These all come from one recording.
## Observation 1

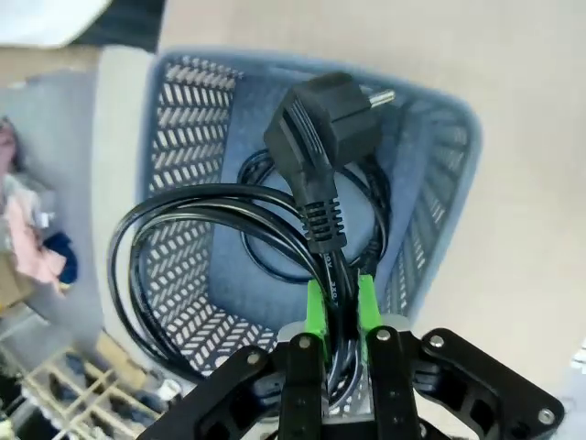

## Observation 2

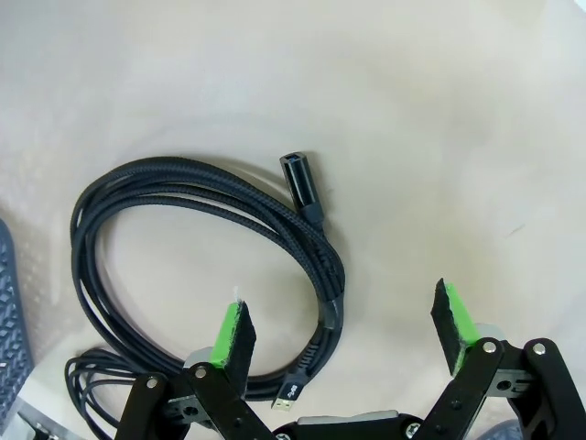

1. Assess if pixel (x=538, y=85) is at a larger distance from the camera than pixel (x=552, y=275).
No
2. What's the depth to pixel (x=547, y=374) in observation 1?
309 millimetres.
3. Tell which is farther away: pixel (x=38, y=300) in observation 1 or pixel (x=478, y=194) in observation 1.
Pixel (x=38, y=300) in observation 1 is farther.
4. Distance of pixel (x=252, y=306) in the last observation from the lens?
Depth: 186 millimetres.
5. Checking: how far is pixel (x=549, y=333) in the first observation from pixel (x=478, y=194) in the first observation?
It's about 204 millimetres.
